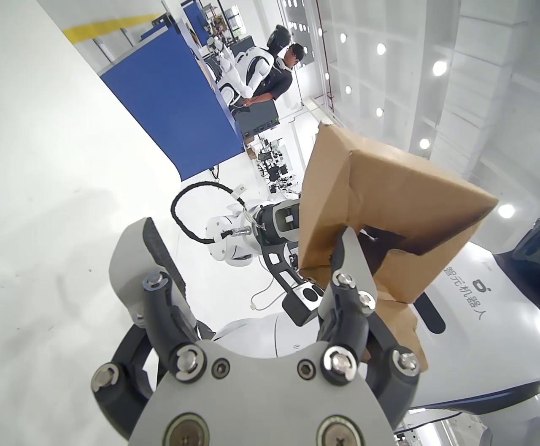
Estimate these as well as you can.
Q1. what is distance between the carton at pixel <379, 190> and the spot at <342, 208>
(in mm) No need to be exact. Spell it out.
A1. twenty millimetres

Q2. what is distance between the spot at <268, 218> and the spot at <44, 267>
(in mm) No need to be exact. Spell it out.
A2. two hundred sixty-eight millimetres

Q3. what is distance between the spot at <139, 265> and the spot at <87, 349>
(in mm) No need to be exact. Spell it out.
A3. two hundred forty-four millimetres

Q4. what is distance between the spot at <308, 115> and the spot at <458, 347>
(in mm) No need to be exact. Spell it out.
A4. six thousand four hundred twenty-three millimetres

Q5. What's the distance to the spot at <139, 265> from the camera position in mm? No need to be exact. Spell it out.
A5. eighty-six millimetres

Q6. Could you estimate how far the carton at pixel <379, 190> is from the camera in mm? No need to be exact. Spell it out.
A6. one hundred two millimetres

Q7. Which is farther from the spot the photo was taken from, the spot at <308, 115> or the spot at <44, 267>?
A7. the spot at <308, 115>

